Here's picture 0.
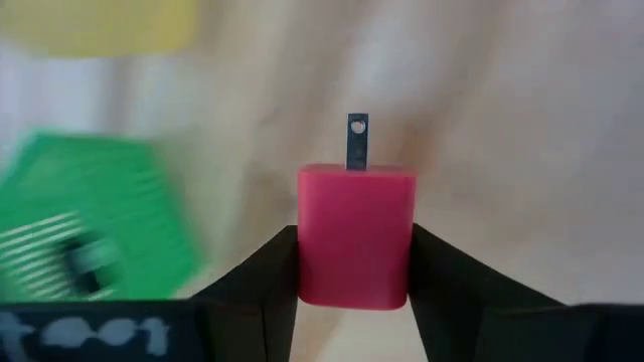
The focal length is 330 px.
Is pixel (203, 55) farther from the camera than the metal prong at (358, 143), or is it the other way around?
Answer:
pixel (203, 55)
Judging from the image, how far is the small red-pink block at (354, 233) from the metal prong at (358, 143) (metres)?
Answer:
0.027
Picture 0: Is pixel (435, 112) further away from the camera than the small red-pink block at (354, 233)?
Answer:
yep
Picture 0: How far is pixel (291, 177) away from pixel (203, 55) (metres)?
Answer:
0.078
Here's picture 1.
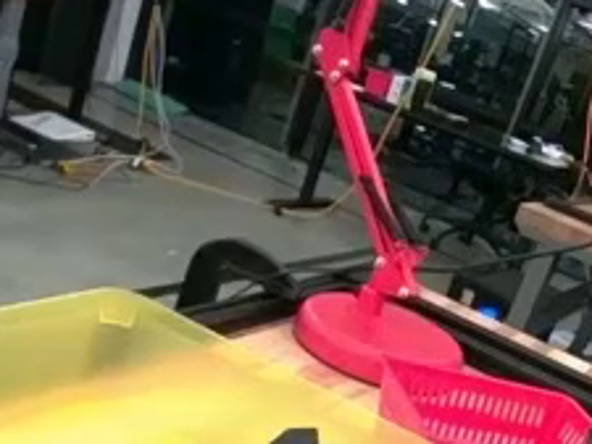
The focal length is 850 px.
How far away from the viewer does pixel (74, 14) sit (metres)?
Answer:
3.979
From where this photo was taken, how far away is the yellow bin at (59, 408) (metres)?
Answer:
0.461
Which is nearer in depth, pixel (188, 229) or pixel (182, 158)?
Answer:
pixel (188, 229)
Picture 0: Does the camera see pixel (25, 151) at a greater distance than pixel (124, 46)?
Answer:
yep
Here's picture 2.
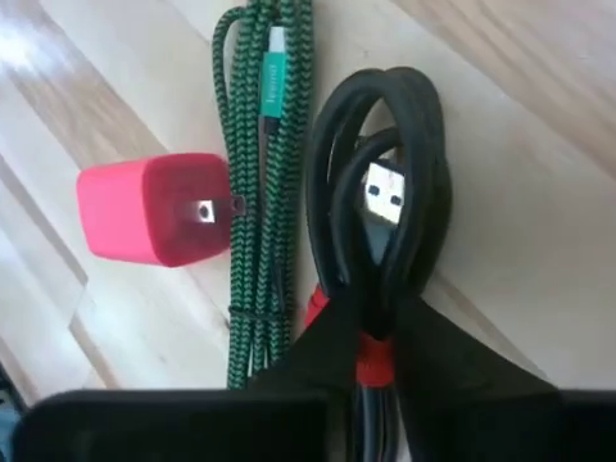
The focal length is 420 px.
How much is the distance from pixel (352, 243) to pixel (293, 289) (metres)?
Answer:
0.040
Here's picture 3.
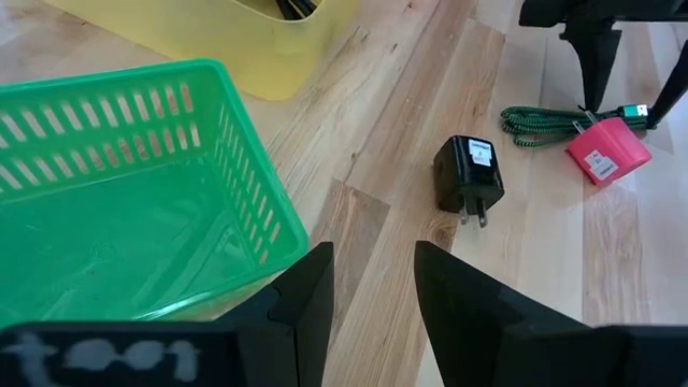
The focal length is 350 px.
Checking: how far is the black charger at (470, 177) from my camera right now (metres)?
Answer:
0.201
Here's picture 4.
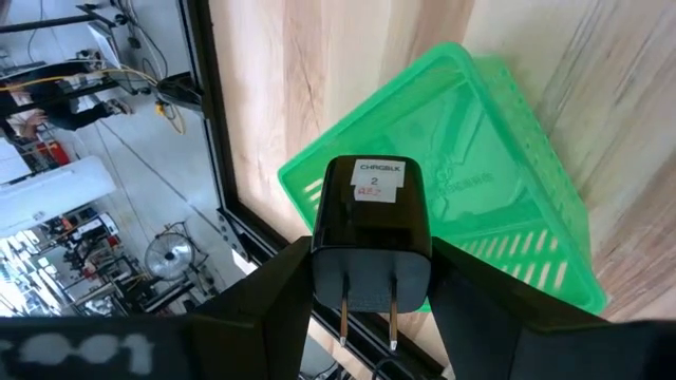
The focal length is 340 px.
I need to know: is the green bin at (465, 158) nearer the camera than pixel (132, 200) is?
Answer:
yep
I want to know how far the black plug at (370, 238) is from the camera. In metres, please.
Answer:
0.089
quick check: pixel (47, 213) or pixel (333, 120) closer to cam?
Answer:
pixel (333, 120)
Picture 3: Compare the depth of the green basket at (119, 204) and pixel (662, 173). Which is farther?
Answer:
pixel (662, 173)
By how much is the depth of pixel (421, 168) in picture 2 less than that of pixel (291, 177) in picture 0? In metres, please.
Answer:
0.079
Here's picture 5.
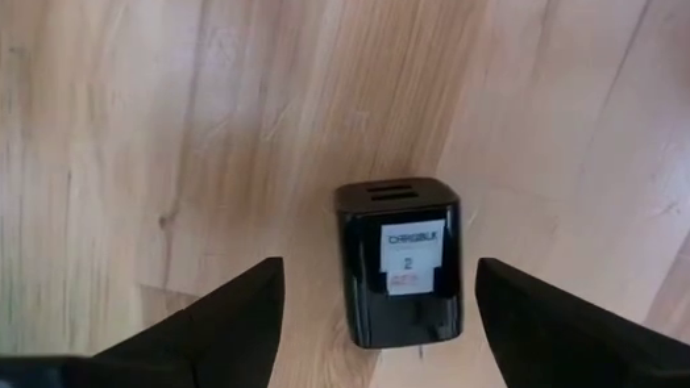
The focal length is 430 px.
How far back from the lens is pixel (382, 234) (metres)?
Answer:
0.102
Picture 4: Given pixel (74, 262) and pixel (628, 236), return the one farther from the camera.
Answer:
pixel (74, 262)
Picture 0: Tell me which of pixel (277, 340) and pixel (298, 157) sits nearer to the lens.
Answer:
pixel (277, 340)
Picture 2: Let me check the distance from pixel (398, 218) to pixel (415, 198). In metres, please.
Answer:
0.009
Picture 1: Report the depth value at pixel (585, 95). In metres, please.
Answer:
3.336
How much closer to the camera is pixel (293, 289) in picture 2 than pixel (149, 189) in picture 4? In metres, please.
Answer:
3.796
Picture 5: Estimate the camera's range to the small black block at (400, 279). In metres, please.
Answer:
0.105
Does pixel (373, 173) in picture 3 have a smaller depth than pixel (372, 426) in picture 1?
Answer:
yep
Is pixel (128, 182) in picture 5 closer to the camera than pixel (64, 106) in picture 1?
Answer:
yep
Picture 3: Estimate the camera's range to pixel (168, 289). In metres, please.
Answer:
0.163
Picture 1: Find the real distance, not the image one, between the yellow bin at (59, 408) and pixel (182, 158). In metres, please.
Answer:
3.950
